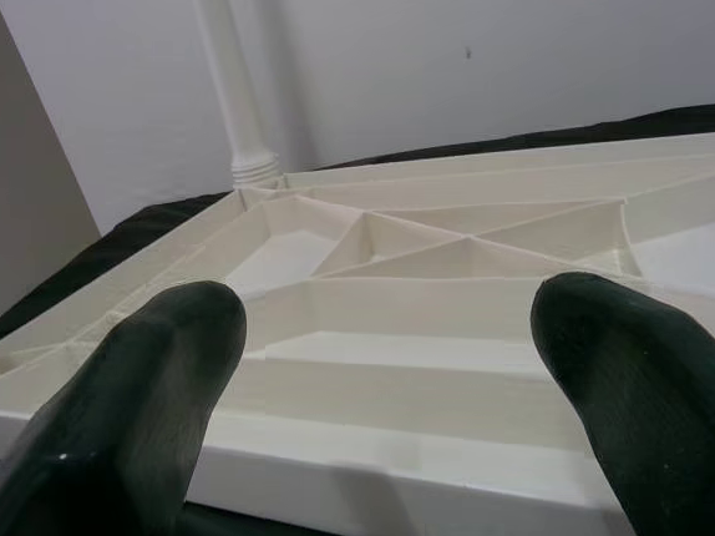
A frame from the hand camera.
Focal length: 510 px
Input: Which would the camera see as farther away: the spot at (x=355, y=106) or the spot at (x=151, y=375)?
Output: the spot at (x=355, y=106)
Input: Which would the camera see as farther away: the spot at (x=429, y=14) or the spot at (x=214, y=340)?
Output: the spot at (x=429, y=14)
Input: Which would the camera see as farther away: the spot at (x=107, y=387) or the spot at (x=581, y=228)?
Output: the spot at (x=581, y=228)
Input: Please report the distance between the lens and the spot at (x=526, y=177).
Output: 0.372 meters
